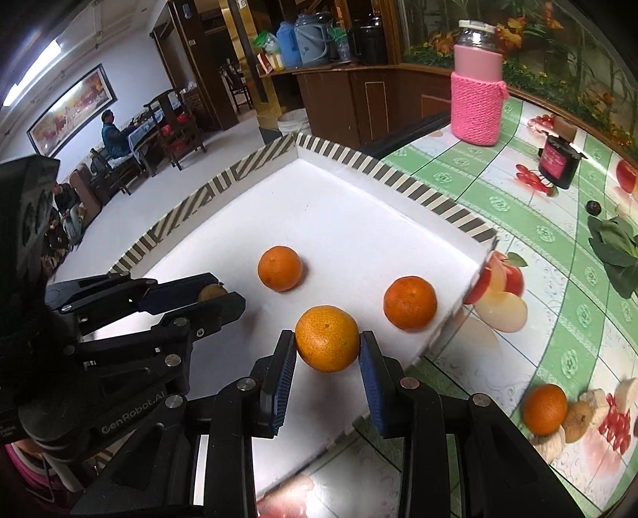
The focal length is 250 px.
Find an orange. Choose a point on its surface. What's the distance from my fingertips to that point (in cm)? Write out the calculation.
Where the fingertips would meet: at (327, 341), depth ≈ 12.9 cm
Orange: at (326, 333), depth ≈ 10.7 cm
Forward = object depth - fingertip depth = 10.7 - 12.9 = -2.2 cm
Right of the fingertips ≈ -0.1 cm
Down from the fingertips ≈ -1.0 cm
Distance = sqrt(forward^2 + right^2 + down^2) = sqrt((-2.2)^2 + (-0.1)^2 + (-1.0)^2) = 2.4 cm
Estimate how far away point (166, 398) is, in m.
0.06
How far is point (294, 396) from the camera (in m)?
0.13
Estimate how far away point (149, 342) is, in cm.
8.3
